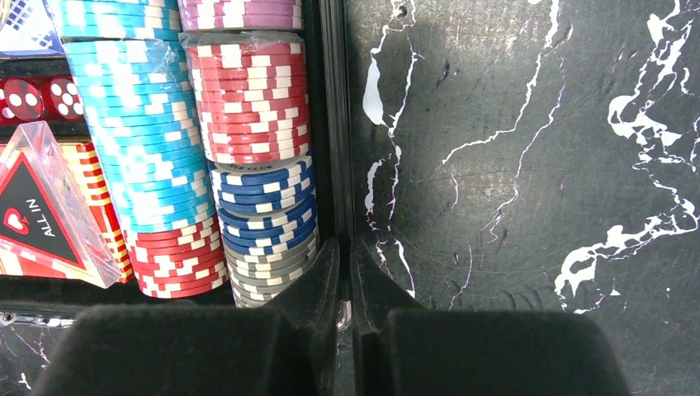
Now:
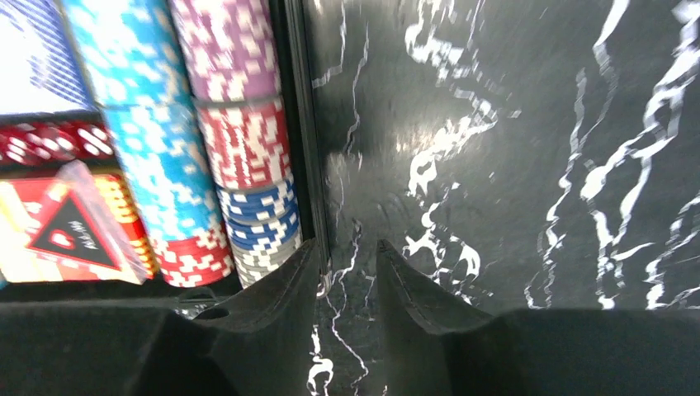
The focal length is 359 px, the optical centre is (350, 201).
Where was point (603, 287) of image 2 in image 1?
out of view
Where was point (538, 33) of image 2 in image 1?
out of view
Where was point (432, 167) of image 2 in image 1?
[592, 266]
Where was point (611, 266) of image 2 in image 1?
out of view
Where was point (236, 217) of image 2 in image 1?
moved
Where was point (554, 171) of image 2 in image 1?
out of view
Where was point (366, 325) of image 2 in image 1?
out of view
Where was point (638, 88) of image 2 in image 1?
out of view
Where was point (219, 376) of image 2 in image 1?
on the gripper
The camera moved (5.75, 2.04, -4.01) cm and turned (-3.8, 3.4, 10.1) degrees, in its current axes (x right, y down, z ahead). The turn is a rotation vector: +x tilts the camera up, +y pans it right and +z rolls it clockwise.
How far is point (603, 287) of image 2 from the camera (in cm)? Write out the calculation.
Match in image 1: out of view, so can't triangulate
Depth ~ 25.4 cm
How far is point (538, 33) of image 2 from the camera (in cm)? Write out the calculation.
Match in image 1: out of view, so can't triangulate
Depth ~ 18.1 cm
